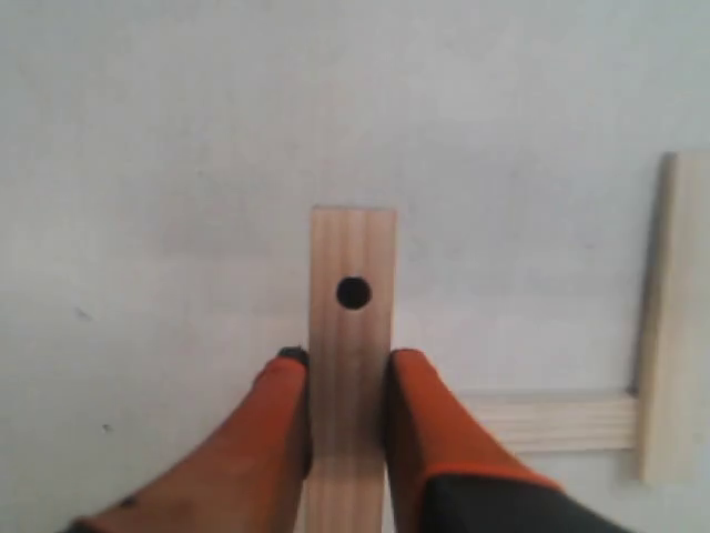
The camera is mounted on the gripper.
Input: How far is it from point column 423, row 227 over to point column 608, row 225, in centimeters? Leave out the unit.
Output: 5.9
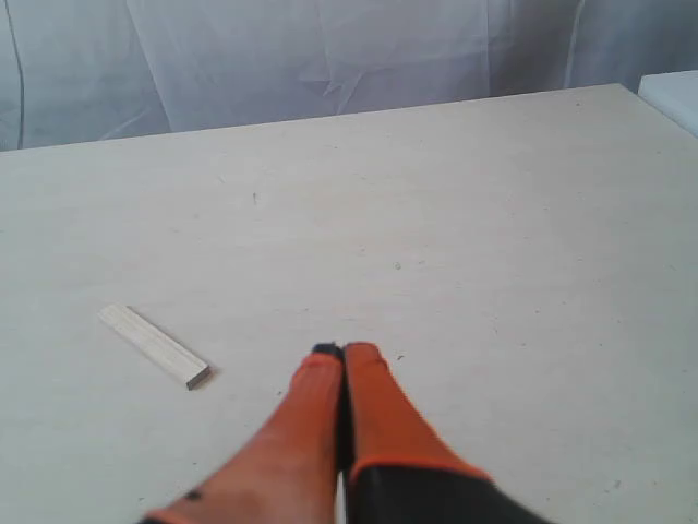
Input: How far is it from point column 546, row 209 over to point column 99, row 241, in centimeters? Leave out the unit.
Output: 39.5
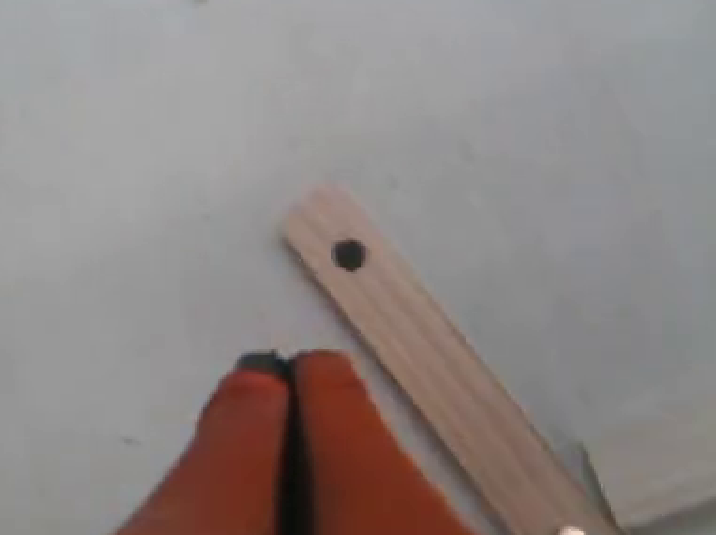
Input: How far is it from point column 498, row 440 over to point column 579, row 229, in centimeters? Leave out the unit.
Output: 5.0
